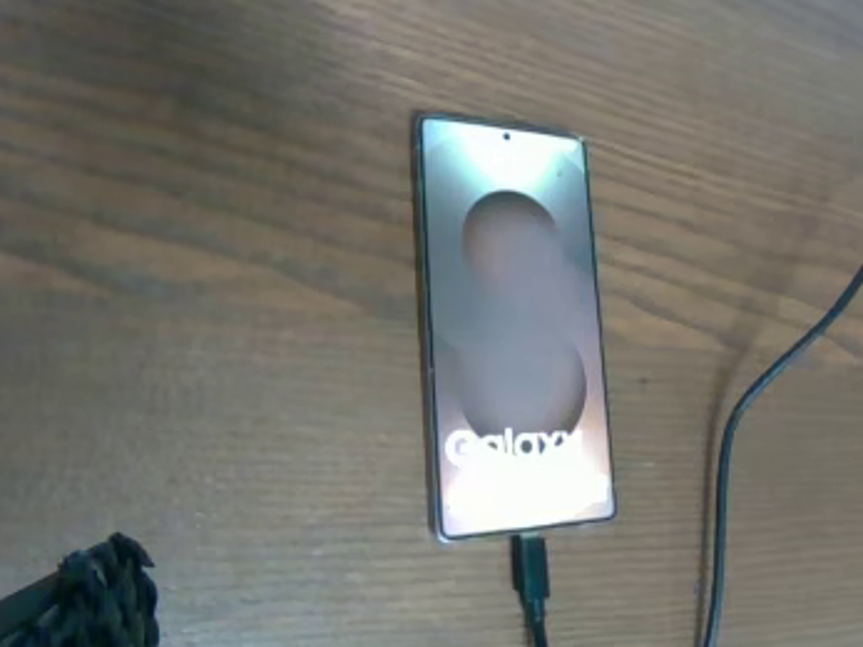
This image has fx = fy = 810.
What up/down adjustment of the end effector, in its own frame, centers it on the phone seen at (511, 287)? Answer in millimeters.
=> down: 58 mm
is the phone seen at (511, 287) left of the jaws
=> yep
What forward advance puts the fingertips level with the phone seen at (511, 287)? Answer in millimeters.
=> 227 mm
